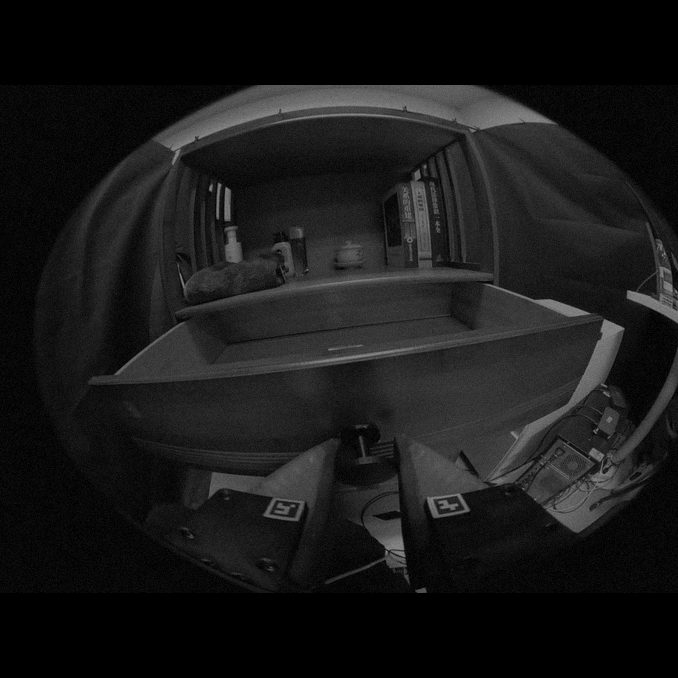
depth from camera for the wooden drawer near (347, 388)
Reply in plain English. It's about 5.2 in away.
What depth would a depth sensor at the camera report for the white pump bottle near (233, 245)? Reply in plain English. Its depth is about 20.1 in.
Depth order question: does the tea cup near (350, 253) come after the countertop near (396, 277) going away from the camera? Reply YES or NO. YES
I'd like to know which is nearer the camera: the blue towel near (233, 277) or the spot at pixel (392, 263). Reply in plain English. That's the blue towel near (233, 277).
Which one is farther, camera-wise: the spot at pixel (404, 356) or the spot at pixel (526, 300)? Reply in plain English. the spot at pixel (526, 300)
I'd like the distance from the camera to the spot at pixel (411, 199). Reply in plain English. I'd say 16.6 in.
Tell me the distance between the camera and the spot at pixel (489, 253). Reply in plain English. 12.2 in, roughly.
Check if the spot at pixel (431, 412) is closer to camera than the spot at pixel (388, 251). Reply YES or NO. YES
